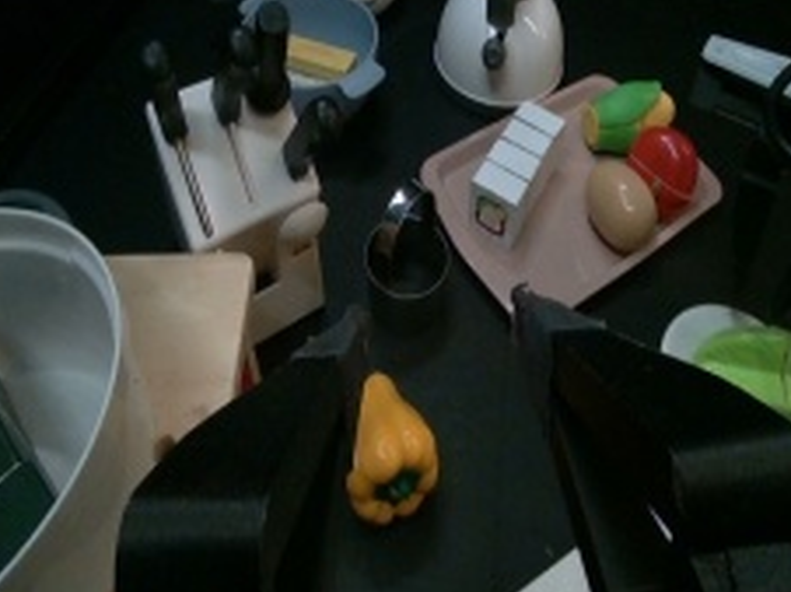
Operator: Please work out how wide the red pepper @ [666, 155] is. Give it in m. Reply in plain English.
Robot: A gripper closing on the red pepper @ [666, 155] needs an opening of about 0.038 m.
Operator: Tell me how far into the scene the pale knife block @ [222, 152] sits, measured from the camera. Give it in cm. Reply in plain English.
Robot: The distance between the lens and the pale knife block @ [222, 152] is 27.8 cm.
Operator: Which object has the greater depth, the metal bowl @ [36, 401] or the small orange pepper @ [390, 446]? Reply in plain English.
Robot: Of the metal bowl @ [36, 401] and the small orange pepper @ [390, 446], the camera is farther from the small orange pepper.
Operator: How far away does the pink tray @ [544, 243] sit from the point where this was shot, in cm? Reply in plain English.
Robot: The pink tray @ [544, 243] has a depth from the camera of 41.7 cm.
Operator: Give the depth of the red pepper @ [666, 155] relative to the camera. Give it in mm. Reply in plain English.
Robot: The red pepper @ [666, 155] appears at a camera distance of 414 mm.
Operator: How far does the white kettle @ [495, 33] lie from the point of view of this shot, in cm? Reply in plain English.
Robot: The white kettle @ [495, 33] sits 46.5 cm from the camera.
